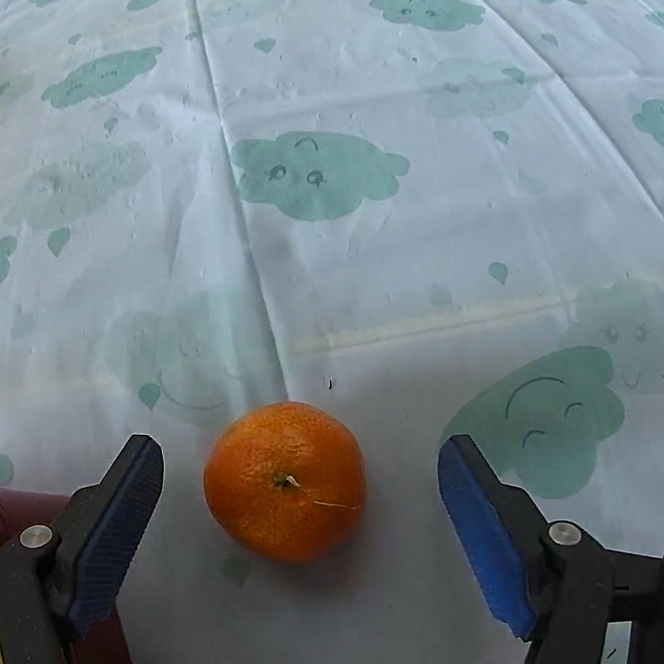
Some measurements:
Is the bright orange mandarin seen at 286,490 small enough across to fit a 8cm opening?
Yes.
